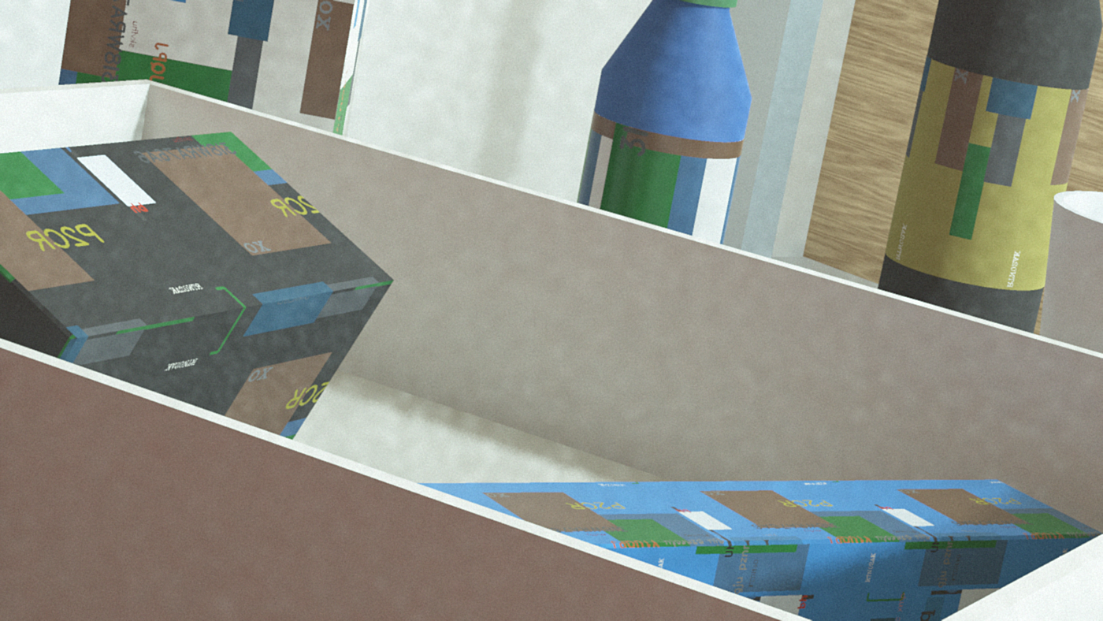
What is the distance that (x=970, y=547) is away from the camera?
716 millimetres

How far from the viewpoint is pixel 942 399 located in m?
0.818

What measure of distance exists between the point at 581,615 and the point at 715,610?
2.8cm

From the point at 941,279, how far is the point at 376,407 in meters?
0.261

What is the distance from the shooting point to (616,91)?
0.981 m

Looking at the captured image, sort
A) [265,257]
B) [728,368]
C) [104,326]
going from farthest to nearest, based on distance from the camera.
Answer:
[728,368]
[265,257]
[104,326]

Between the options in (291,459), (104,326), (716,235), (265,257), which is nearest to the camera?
(291,459)

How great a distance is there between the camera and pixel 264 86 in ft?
3.223

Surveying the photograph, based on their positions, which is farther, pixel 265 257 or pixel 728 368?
pixel 728 368

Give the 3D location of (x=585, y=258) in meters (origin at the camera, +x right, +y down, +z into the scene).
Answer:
(0.010, -0.015, 0.869)

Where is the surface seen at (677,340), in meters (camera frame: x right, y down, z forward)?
(0.037, 0.009, 0.857)

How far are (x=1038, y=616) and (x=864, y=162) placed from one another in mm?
4259

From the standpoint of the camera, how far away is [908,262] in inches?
41.74

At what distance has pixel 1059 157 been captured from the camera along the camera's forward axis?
1.048 metres

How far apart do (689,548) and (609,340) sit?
0.206 meters

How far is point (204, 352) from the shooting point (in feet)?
2.255

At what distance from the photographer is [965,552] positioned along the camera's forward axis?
0.716 metres

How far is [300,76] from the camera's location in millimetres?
981

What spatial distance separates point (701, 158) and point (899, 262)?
0.120m

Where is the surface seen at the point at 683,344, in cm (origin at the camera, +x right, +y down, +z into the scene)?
(3.9, 1.0, 85.6)

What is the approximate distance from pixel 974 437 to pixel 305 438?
191mm

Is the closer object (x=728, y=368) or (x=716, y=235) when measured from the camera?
(x=728, y=368)
